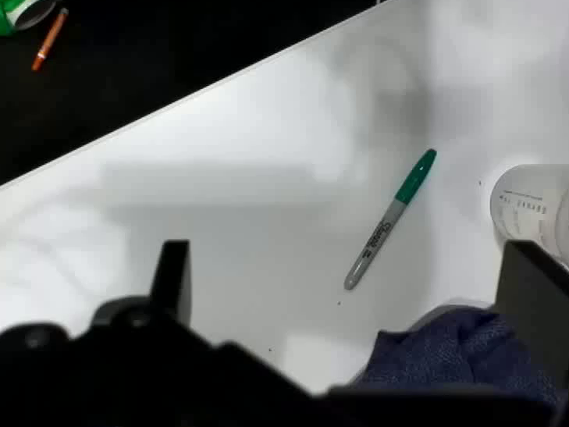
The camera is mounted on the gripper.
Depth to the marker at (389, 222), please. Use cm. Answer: Roughly 47.8 cm from the viewpoint.
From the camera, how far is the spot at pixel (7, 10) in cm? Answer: The spot at pixel (7, 10) sits about 98.0 cm away.
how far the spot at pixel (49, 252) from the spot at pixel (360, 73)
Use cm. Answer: Roughly 28.6 cm.
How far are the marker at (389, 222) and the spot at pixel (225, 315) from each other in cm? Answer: I get 15.5 cm.
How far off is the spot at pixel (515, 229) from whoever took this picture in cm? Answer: Around 47.2 cm.
